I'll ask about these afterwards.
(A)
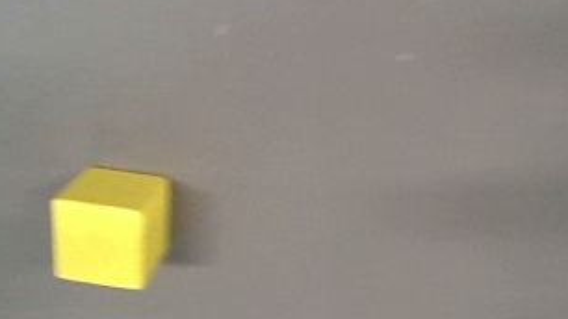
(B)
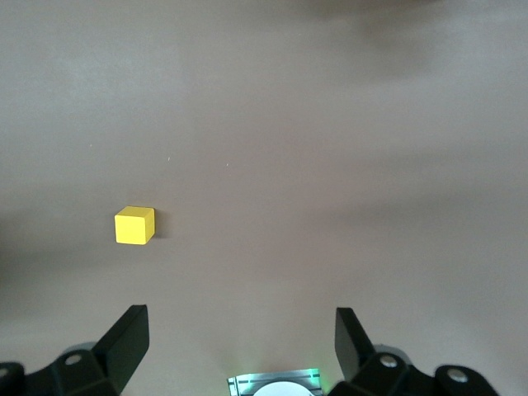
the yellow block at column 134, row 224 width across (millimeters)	64
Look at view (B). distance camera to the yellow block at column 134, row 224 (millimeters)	517
